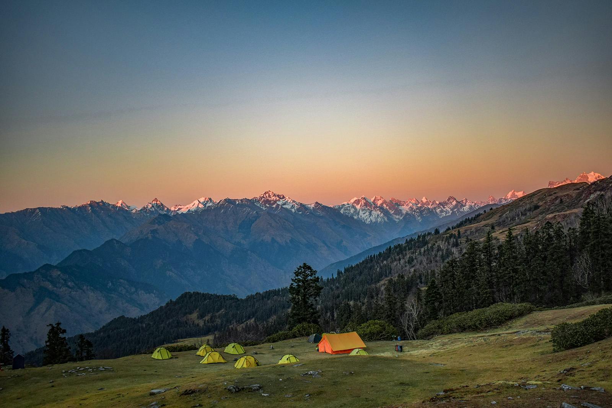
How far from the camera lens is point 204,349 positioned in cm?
6569

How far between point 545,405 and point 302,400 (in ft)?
55.6

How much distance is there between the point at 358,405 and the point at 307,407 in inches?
149

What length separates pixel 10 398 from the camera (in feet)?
136

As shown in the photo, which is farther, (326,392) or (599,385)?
(326,392)

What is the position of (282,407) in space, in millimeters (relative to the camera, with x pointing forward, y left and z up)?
(27875, 1761, -15261)

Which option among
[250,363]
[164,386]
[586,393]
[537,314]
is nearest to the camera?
[586,393]

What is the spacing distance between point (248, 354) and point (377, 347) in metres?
23.1

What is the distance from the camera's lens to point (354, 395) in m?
30.0

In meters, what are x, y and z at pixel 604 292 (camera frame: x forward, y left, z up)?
(78.00, -62.45, -18.59)

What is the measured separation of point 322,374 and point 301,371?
8.32 feet

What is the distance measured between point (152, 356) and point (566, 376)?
203ft

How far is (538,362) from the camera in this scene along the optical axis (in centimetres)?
3172

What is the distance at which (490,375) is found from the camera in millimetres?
30594

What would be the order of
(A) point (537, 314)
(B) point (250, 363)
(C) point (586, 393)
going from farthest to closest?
(A) point (537, 314) → (B) point (250, 363) → (C) point (586, 393)

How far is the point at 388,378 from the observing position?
3509 cm

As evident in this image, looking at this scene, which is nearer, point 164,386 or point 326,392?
point 326,392

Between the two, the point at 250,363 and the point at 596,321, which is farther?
the point at 250,363

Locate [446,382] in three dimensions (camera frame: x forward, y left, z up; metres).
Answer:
(31.23, -11.76, -14.95)

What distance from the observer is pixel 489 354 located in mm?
42344

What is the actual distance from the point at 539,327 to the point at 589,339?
21.7 m

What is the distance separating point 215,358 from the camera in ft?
197

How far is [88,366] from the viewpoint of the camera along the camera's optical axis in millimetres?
53906
